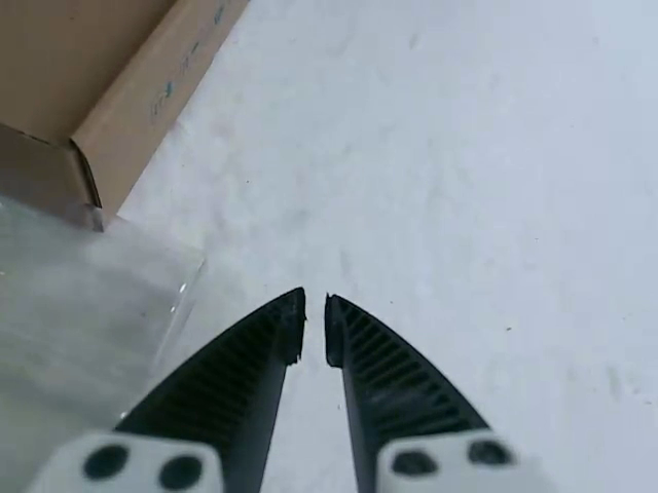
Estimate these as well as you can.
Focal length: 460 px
the spot at (374,362) vs the spot at (68,286) nearer: spot at (374,362)
nearest to cam (the spot at (527,375)|the spot at (537,216)): spot at (527,375)
the spot at (523,273) distance from lens (inches): 9.8
camera depth of the spot at (524,151) (inches): 11.0
measured depth of the spot at (193,419) (inches): 3.4
